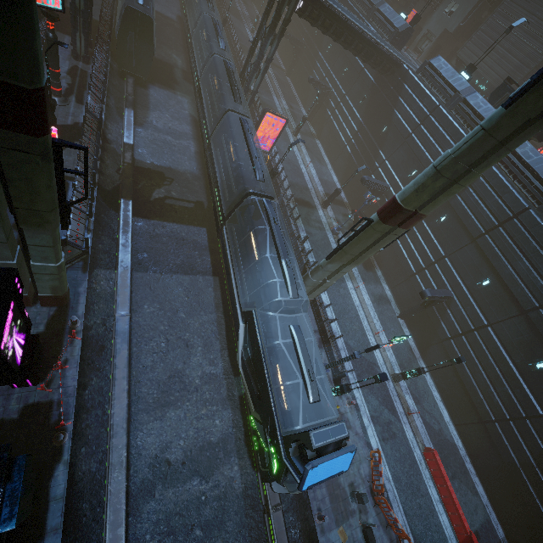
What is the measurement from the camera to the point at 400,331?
24203mm

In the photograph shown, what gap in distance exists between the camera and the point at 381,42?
81.0ft

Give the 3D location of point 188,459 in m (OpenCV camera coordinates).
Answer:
(-3.90, 8.86, 12.80)

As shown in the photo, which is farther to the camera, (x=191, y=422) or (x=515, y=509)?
(x=515, y=509)

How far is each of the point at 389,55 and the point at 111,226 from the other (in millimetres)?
29200

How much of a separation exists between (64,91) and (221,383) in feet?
75.1

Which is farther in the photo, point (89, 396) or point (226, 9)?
point (226, 9)

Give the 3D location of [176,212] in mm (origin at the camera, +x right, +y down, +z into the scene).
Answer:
(-7037, -4347, 20016)

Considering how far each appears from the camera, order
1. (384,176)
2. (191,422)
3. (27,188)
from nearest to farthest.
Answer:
(27,188) < (191,422) < (384,176)

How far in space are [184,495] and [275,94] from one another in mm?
43679

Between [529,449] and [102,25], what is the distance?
47.1 meters

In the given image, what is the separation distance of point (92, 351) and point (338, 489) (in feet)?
47.3

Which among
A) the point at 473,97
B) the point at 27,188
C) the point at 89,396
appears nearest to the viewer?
the point at 27,188

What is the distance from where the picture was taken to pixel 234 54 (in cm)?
3709

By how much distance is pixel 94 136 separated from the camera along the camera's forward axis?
1809 cm

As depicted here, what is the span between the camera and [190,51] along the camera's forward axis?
29.3 m

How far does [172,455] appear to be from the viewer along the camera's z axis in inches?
496

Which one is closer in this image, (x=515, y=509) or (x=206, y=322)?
(x=206, y=322)

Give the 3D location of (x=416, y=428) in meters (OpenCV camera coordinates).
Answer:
(10.25, 11.09, 19.23)

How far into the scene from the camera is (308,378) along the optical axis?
11.6 metres

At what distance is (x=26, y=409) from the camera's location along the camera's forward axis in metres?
10.3

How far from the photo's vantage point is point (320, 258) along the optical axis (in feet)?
78.4

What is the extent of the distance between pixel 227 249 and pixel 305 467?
11503 millimetres
